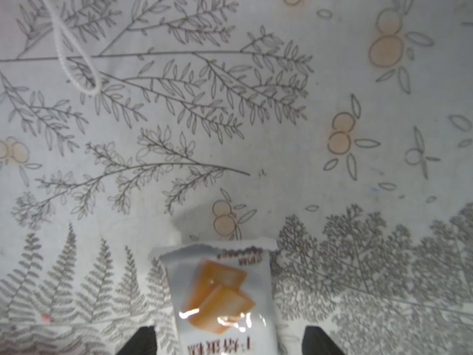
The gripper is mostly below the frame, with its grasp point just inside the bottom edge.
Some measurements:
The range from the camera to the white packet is 0.096 m.
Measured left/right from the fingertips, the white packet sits 0.005 m to the left.
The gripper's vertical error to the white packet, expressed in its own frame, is 0.022 m up.
